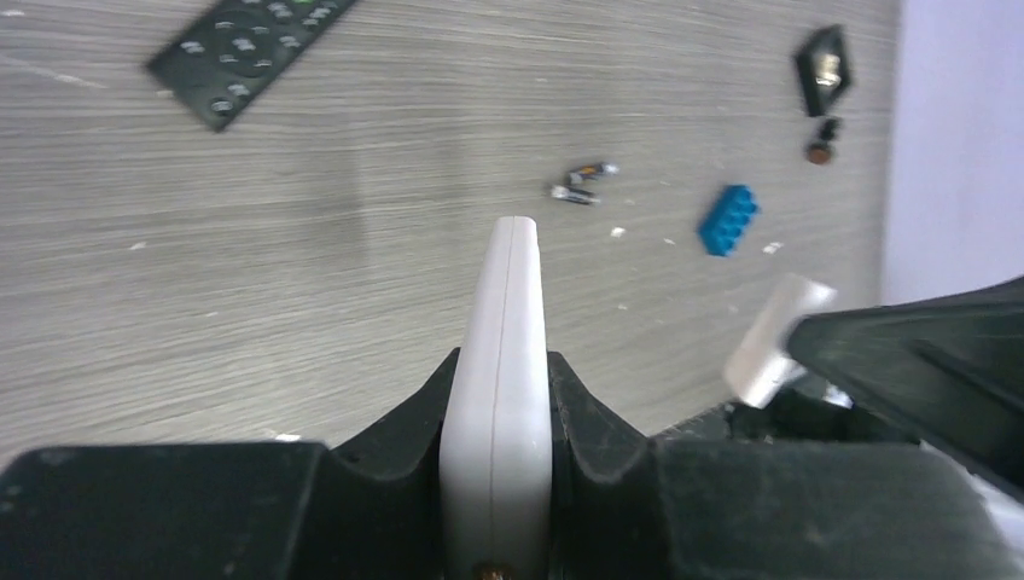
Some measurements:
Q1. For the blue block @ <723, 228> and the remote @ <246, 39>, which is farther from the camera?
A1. the blue block

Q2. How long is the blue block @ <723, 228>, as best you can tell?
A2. around 7.2 centimetres

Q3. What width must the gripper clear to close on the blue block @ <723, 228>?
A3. around 3.7 centimetres

